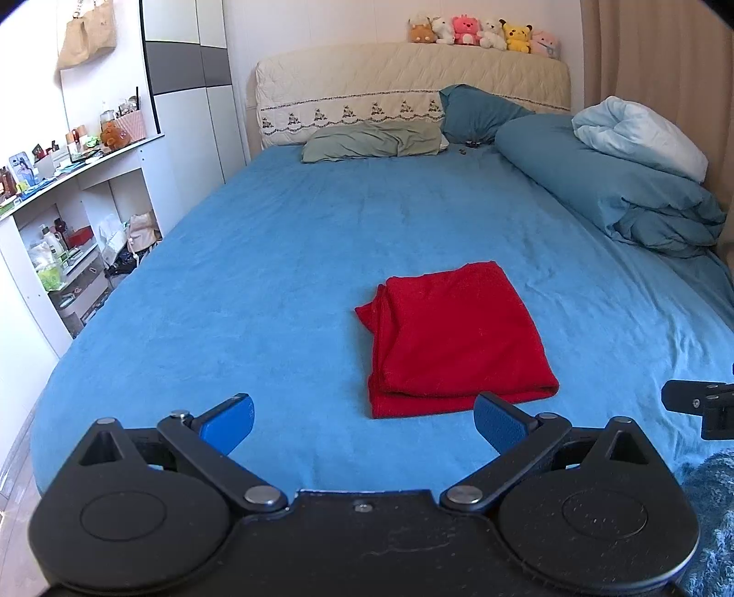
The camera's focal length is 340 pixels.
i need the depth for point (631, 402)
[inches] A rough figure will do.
11 inches
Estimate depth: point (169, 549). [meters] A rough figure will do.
0.04 meters
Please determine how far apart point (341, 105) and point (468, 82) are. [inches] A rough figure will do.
28 inches
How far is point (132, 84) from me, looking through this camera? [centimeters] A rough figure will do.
84 centimeters
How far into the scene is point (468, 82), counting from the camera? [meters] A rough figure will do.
1.46 meters
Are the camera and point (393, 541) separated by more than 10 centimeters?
Nope
